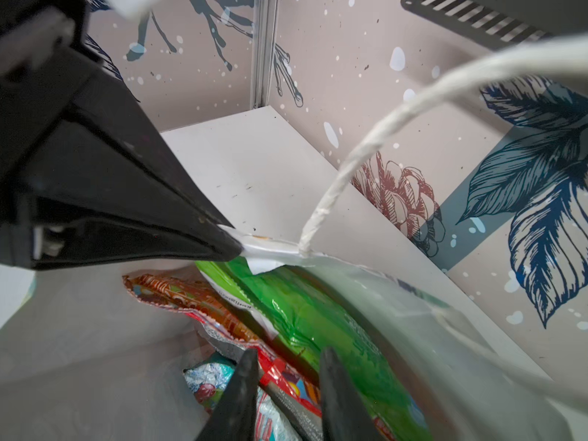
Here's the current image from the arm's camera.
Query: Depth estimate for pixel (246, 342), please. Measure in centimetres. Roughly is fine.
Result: 16 cm
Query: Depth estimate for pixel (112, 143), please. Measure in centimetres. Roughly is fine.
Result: 8 cm
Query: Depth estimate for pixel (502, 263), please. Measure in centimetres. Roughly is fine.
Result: 42 cm
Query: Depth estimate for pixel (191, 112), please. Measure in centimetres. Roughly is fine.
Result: 65 cm
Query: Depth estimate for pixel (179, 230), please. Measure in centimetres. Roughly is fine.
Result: 9 cm
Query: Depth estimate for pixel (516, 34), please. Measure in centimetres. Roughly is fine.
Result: 21 cm
